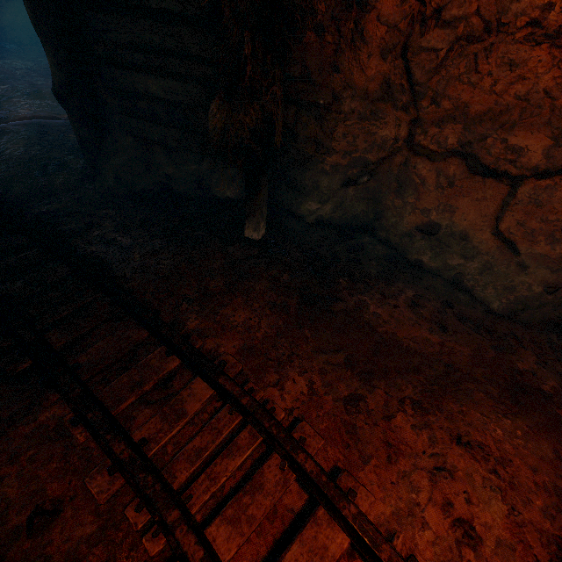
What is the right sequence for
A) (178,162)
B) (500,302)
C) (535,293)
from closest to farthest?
(535,293) → (500,302) → (178,162)

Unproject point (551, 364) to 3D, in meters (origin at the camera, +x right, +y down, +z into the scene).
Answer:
(2.63, 0.81, 2.73)

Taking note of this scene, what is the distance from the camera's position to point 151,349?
2.41m

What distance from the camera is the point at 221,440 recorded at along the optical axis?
1925 mm

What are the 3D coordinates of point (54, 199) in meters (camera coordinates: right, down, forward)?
(-3.16, -1.13, 3.91)

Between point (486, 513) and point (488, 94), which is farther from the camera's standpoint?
point (488, 94)

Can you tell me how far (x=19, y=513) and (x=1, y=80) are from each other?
12031 millimetres

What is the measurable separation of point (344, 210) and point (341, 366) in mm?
2416

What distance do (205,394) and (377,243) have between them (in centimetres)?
306

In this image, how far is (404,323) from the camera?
3.04 meters

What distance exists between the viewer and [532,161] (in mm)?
2717

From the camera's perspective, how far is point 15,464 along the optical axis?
1677 millimetres

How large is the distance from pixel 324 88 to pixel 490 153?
1.81 metres

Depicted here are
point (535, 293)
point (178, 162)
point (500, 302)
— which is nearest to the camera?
point (535, 293)

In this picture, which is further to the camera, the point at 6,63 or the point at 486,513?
the point at 6,63

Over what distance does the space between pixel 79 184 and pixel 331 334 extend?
169 inches

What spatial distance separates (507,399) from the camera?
230 centimetres

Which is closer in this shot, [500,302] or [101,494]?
[101,494]

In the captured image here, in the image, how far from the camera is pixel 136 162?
4.12m

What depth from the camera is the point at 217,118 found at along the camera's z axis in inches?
116

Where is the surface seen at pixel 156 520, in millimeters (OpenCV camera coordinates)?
(-689, 1327, 1559)

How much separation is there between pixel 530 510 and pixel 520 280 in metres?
2.21

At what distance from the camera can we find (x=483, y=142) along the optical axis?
2.84m
